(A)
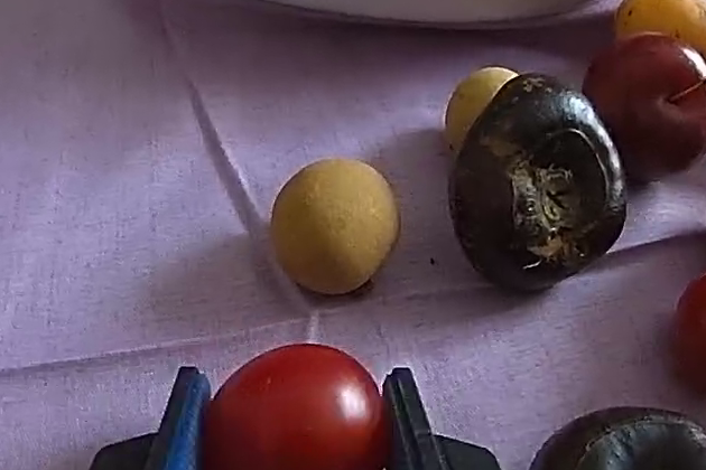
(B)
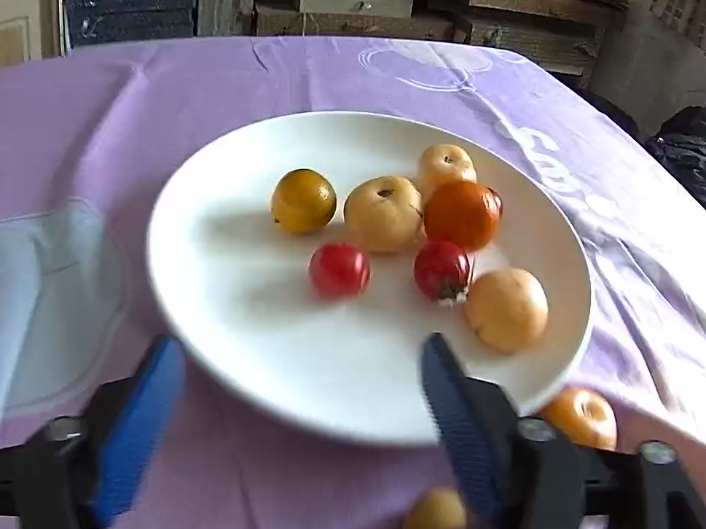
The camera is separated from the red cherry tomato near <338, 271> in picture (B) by 222 millimeters.
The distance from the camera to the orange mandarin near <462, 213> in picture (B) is 247 millimeters.
